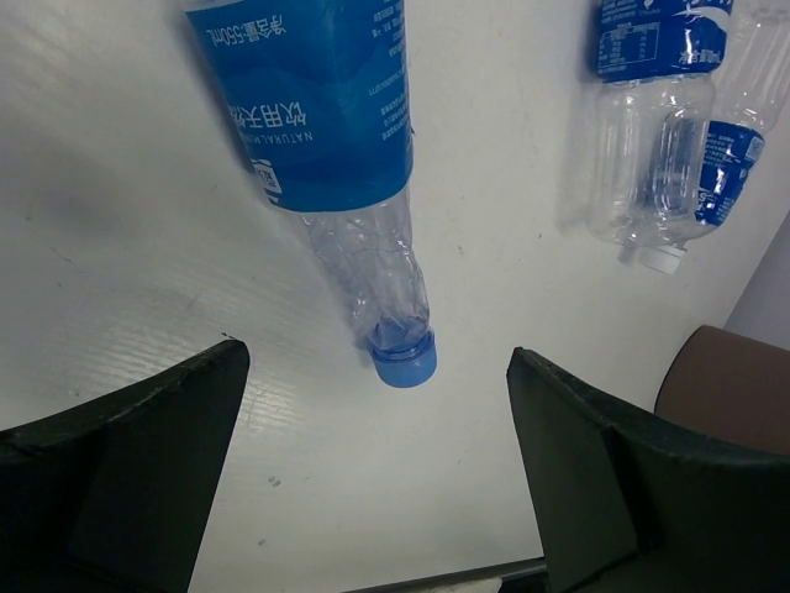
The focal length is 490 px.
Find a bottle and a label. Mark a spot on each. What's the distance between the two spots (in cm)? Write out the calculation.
Bottle: at (659, 48), depth ≈ 24.6 cm
Label: at (311, 71), depth ≈ 13.1 cm
Offset in the image plane ≈ 17.2 cm
Depth offset = 24.6 - 13.1 = 11.5 cm
Total distance = √(offset in the image plane² + depth offset²) = √(17.2² + 11.5²) = 20.7 cm
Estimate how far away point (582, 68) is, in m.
0.29
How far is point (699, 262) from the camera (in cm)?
56.2
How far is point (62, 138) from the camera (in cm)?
14.2
